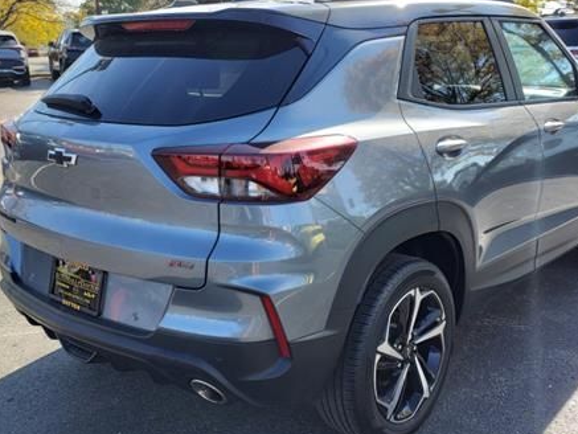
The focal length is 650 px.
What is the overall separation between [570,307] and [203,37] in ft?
8.96

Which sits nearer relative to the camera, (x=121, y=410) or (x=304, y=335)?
(x=304, y=335)

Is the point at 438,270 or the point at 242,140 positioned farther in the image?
the point at 438,270

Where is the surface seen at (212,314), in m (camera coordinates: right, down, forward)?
(-0.24, 0.30, 2.02)

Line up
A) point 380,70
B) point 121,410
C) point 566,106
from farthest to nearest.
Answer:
point 566,106, point 121,410, point 380,70

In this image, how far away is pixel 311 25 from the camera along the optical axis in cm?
223

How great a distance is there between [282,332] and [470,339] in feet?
5.81

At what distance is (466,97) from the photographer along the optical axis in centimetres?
278

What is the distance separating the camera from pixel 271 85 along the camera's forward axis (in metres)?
2.13

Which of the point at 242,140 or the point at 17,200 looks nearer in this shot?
the point at 242,140

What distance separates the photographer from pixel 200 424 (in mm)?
2767

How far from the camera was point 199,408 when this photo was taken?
288cm

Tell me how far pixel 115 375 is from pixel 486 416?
1.74 meters

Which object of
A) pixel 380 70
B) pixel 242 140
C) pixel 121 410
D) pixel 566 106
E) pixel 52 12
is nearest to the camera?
pixel 242 140

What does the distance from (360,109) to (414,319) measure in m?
0.88

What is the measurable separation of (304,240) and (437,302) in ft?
2.94

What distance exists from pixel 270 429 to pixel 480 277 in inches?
44.9

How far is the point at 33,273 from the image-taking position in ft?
8.43

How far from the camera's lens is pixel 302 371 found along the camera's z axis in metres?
2.11

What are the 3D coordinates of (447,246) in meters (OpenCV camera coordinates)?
(0.67, 0.13, 2.72)

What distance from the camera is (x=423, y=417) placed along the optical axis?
2.65 meters

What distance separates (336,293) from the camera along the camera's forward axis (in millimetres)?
2114

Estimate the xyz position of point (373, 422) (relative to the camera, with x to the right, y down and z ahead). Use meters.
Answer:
(0.31, 0.76, 2.39)
